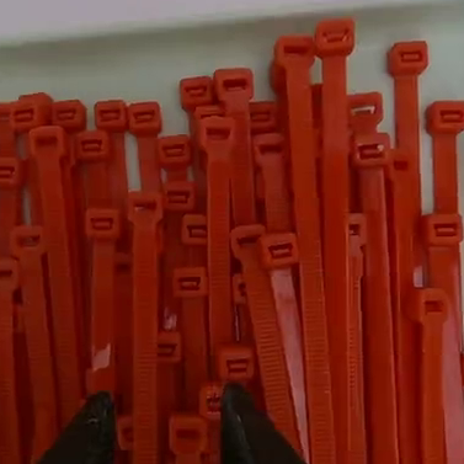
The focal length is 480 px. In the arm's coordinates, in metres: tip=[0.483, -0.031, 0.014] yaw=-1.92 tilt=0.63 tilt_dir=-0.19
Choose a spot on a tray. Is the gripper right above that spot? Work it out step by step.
Tray: pixel (72, 60)
Going straight down, the gripper lands at: (181, 389)
Error right in the image ≈ -0.031 m
Error up in the image ≈ 0.091 m
Image right, in the arm's axes = (cos(yaw), sin(yaw)) = (cos(-1.92), sin(-1.92)) = (-0.342, -0.940)
Image up, in the arm's axes = (-sin(yaw), cos(yaw)) = (0.940, -0.342)
Move = error right · image right + error up · image up = -0.031 · (-0.342, -0.940) + 0.091 · (0.940, -0.342) = (0.096, -0.002) m
Goal = tip + move = (0.483, -0.031) + (0.096, -0.002) = (0.579, -0.033) m
Length of the move = √(0.096² + (-0.002)²) = 0.096 m
Lined up (within 0.02 m)? 0.096 ≥ 0.02, so no
